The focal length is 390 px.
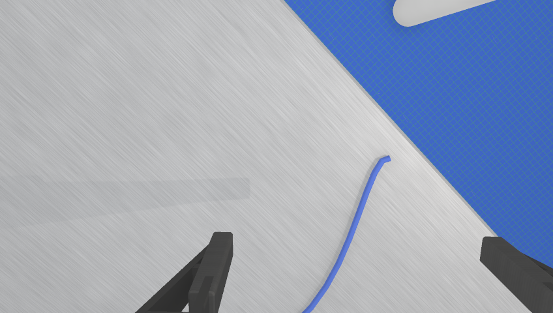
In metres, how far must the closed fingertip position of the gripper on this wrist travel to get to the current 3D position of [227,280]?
0.135

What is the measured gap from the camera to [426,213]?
251 millimetres

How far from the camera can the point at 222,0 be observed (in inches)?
8.80

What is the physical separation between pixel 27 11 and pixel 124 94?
2.75 inches

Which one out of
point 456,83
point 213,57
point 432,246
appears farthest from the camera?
point 456,83

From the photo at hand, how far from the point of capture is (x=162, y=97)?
0.773 feet

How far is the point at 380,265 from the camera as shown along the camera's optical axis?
259mm

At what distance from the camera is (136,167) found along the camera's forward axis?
245mm

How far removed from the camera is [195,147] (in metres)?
0.242

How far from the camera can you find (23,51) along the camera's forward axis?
23.0 cm

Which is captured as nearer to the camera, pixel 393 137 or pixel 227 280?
pixel 393 137

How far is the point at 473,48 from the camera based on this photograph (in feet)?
3.694

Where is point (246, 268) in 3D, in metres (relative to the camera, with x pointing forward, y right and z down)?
(0.260, -0.020, 0.074)

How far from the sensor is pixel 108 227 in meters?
0.254

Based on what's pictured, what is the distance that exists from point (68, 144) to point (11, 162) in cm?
3.9

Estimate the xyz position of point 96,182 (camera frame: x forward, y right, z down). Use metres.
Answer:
(0.247, -0.113, 0.016)

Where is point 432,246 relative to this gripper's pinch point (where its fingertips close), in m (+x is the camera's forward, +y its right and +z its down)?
(0.103, 0.071, 0.023)

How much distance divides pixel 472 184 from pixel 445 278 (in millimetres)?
1073

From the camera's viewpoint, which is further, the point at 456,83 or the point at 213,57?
the point at 456,83

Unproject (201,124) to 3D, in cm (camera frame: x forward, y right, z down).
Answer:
(23.9, -4.5, -2.0)

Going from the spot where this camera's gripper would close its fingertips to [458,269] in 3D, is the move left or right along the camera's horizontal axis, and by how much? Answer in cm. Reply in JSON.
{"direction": "right", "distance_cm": 8.9}

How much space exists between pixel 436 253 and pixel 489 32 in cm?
107.7

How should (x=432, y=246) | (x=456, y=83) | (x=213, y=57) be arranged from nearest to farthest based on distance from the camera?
(x=213, y=57), (x=432, y=246), (x=456, y=83)

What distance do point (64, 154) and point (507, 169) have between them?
127.4 cm

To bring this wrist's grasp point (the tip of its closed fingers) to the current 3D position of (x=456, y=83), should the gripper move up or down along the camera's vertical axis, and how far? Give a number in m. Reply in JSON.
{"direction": "up", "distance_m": 0.249}

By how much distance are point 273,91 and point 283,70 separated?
14 mm
